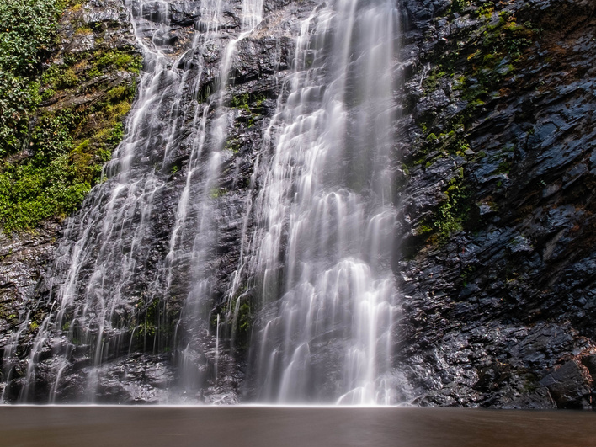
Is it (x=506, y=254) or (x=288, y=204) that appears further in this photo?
(x=288, y=204)

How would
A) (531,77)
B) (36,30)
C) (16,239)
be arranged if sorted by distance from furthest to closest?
1. (36,30)
2. (16,239)
3. (531,77)

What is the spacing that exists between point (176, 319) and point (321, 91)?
5.63 m

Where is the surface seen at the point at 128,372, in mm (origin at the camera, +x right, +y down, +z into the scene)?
(-3112, 2694, 12513)

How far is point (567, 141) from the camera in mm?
11426

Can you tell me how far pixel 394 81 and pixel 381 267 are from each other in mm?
4073

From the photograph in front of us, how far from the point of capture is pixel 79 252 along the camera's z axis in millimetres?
14089

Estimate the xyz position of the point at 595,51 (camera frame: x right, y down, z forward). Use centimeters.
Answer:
(479, -284, 1190)

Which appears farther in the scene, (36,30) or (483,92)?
(36,30)

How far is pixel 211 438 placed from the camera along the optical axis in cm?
765

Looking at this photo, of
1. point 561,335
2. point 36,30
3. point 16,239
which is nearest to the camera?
point 561,335

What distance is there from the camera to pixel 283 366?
38.3 ft

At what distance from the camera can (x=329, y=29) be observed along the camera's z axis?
1546cm

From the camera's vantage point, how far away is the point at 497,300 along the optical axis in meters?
11.0

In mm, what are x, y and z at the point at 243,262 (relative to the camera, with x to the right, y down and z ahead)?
(-1046, 701, 12896)

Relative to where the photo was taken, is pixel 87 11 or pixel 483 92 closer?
pixel 483 92

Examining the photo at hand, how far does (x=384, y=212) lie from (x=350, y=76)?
11.3 ft

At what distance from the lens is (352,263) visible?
12.3 metres

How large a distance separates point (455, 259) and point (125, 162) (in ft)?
25.1

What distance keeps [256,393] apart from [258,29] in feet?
29.3

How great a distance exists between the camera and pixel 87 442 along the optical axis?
740cm

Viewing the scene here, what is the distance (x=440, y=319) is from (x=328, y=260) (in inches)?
87.1

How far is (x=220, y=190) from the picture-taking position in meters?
13.9
